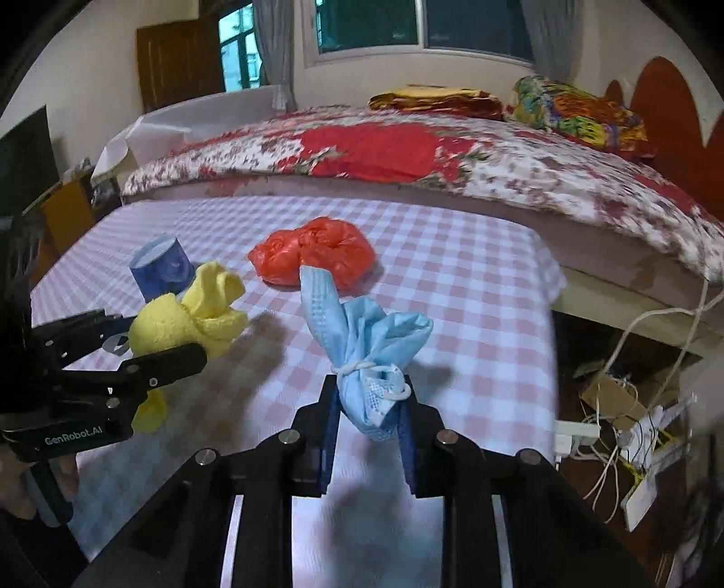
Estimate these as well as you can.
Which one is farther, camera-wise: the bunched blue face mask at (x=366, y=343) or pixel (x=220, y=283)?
Pixel (x=220, y=283)
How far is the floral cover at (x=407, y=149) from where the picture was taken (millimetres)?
362 mm
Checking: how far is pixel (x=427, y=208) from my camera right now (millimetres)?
346 mm
